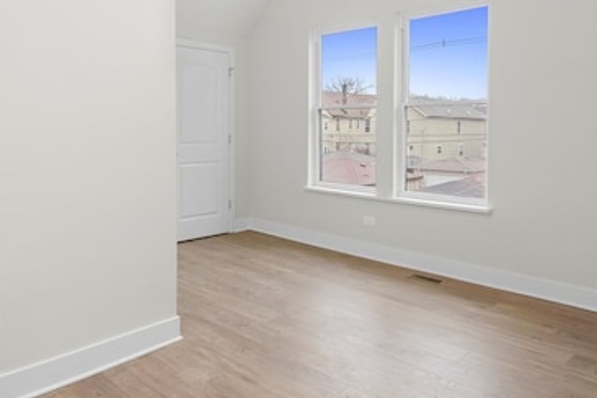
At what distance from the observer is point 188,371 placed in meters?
2.45

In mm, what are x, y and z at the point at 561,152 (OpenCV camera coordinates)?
(1876, -347, 3297)

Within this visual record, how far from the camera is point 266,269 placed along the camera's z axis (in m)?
4.11

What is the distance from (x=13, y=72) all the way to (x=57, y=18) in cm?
34

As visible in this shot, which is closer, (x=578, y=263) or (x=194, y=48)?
(x=578, y=263)

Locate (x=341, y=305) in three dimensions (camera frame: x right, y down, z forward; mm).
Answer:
(299, 742, 3333)

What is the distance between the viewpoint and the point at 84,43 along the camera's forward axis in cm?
219

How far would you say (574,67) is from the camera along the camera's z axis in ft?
10.4

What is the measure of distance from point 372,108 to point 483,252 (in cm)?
167

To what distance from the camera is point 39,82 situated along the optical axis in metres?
2.08

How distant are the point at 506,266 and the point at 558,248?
0.40 m

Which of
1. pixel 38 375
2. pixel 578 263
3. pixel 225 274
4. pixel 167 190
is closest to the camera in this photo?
pixel 38 375

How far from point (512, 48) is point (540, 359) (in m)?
2.18

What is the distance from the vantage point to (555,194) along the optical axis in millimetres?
3366

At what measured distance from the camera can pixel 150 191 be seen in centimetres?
258

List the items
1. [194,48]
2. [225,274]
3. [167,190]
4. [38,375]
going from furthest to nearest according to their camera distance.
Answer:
[194,48] → [225,274] → [167,190] → [38,375]

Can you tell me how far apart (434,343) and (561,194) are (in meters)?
1.50

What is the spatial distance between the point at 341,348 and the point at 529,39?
8.45 feet

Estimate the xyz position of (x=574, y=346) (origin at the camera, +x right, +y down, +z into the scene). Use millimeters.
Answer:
(1581, 830, 2775)

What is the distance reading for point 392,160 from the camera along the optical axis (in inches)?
168

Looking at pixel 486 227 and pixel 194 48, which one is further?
pixel 194 48

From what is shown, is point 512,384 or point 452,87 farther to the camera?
point 452,87

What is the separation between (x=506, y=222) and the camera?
3611mm
